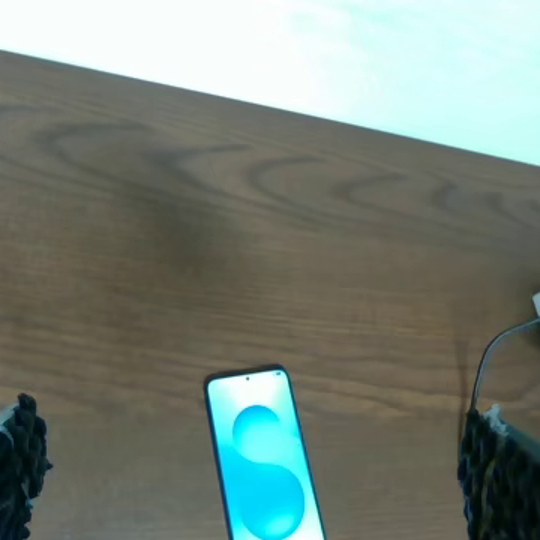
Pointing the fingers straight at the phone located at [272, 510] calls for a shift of 0.012 metres right and 0.263 metres down.
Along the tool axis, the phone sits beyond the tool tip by 0.187 metres.
